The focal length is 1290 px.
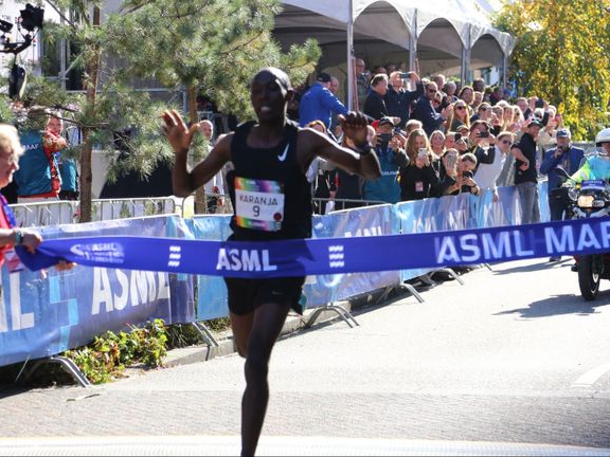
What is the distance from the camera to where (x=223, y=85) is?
15.0 metres

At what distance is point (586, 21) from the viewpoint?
1393 inches

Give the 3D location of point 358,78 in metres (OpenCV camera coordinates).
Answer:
(0.97, -2.71, 23.39)

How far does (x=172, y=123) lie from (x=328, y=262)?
44.3 inches

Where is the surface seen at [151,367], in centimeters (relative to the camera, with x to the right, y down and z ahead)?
(-130, 118, 1093)

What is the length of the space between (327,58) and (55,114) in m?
16.2

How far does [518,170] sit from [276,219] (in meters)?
15.8

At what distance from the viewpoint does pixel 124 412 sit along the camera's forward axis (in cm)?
864

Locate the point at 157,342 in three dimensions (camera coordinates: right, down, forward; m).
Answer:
(-1.27, 0.98, 11.04)

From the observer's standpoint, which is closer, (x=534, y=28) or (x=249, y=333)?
(x=249, y=333)

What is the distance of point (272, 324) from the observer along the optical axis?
635cm

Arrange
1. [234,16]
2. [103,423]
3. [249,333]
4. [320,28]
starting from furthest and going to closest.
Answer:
1. [320,28]
2. [234,16]
3. [103,423]
4. [249,333]

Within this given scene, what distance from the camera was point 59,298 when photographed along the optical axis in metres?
10.0

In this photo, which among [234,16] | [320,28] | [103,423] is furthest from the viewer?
[320,28]

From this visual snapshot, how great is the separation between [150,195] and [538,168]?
957 centimetres

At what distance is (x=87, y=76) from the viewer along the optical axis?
551 inches

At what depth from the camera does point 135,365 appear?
35.6ft

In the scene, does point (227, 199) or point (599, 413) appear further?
point (227, 199)

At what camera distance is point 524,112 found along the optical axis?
27056mm

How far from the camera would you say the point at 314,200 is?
1810cm

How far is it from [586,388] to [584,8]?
27.6m

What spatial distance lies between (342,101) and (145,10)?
1494cm

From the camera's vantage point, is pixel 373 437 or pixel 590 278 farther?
pixel 590 278
